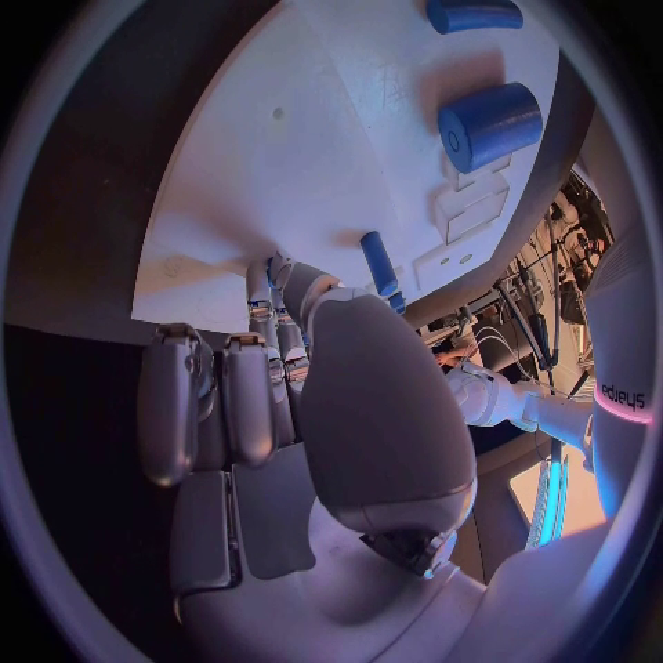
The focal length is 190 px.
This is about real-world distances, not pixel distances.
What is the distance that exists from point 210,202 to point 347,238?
10.0cm

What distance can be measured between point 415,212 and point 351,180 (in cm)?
6.9

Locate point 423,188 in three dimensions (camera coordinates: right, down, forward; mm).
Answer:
(73, -85, 113)

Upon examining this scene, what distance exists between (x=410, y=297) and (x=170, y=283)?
330 mm

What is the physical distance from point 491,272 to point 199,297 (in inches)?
22.84

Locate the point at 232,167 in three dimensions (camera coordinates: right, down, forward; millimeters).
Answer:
(-45, -62, 70)

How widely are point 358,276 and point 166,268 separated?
17.9 cm

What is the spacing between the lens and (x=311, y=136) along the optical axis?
2.76 inches

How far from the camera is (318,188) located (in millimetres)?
97

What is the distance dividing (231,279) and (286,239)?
61mm

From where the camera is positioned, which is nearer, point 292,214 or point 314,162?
point 314,162

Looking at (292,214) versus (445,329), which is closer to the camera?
(292,214)

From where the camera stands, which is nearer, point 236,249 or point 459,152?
point 459,152

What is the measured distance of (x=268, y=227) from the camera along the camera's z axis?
0.11 metres

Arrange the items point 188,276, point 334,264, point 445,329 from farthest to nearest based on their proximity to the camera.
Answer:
1. point 445,329
2. point 334,264
3. point 188,276

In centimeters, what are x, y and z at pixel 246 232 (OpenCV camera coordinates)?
(-5.0, -4.9, 10.5)

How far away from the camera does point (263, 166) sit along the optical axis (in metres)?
0.07

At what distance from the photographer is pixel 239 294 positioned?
0.550 feet

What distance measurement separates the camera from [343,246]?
0.484 ft

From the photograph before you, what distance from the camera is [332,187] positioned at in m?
0.10

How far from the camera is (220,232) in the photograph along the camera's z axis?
0.319ft

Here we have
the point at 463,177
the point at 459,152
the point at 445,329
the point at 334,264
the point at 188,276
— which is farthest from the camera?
the point at 445,329

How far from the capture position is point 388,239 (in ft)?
0.51
